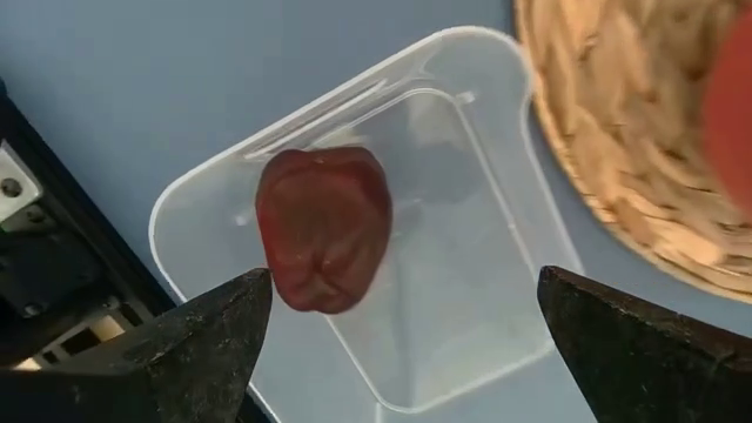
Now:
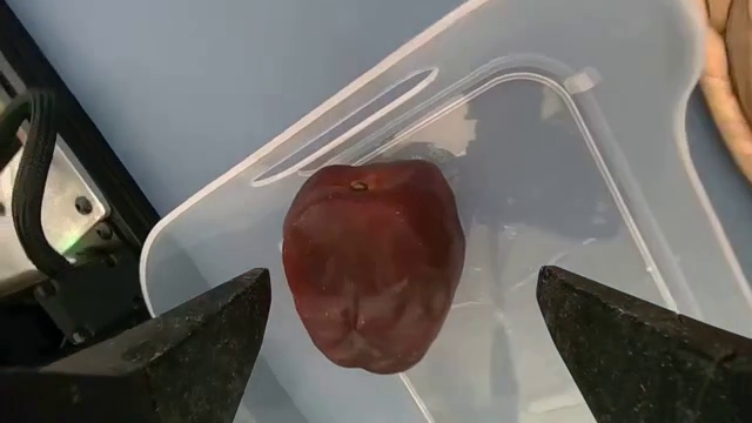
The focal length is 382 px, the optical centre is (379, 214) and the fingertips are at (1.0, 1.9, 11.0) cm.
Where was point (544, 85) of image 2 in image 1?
[442, 97]
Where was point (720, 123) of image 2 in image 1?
[544, 128]
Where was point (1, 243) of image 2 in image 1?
out of view
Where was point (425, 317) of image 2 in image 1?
[372, 260]
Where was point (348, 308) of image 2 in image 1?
[316, 251]
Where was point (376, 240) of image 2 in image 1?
[337, 200]
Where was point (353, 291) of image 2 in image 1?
[320, 239]
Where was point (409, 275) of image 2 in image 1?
[362, 225]
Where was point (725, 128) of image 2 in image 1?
[547, 131]
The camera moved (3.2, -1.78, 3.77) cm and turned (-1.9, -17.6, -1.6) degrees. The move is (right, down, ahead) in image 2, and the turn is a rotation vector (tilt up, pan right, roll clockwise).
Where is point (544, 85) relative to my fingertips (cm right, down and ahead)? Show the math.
Same point in image 1: (442, 97)
Lens distortion: small
Corrected for the turn = (442, 97) rotated by (1.9, 17.6, 1.6) degrees = (579, 73)
Disparity in x = 579 - 544 = 35 px
Pixels from centre = 579 - 379 = 200 px
Depth = (focal length · move right - pixels from centre · move ahead) / disparity = (382 · 3.2 - 200 · 3.77) / 35 = (1222.4 - 754) / 35 = 468.4 / 35 = 13.4 cm
Right of the camera = (x - centre x) · depth / focal length = (544 - 379) · 13.4 / 382 = 5.8 cm
Down from the camera = (y - centre y) · depth / focal length = (85 - 214) · 13.4 / 382 = -4.5 cm
Offset = (right, down, depth) - fingertips = (5.8, -4.5, 13.4) - (1.0, 1.9, 11.0) = (4.8, -6.4, 2.4) cm
Between the fingers? no
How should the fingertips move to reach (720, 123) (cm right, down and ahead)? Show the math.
Same point in image 1: (544, 128)
Lens distortion: small
Corrected for the turn = (544, 128) rotated by (1.9, 17.6, 1.6) degrees = (717, 102)
Disparity in y = 102 - 123 = -21 px
Pixels from centre = 102 - 214 = -112 px
Depth = (focal length · move down - pixels from centre · move ahead) / disparity = (382 · (-1.78) - (-112) · 3.77) / (-21) = (-679.96 - (-422.24)) / (-21) = -257.72 / (-21) = 12.3 cm
Right of the camera ≈ 11.2 cm
Down from the camera ≈ -3.0 cm
Offset = (right, down, depth) - fingertips = (11.2, -3.0, 12.3) - (1.0, 1.9, 11.0) = (10.2, -4.9, 1.3) cm
Between the fingers? no
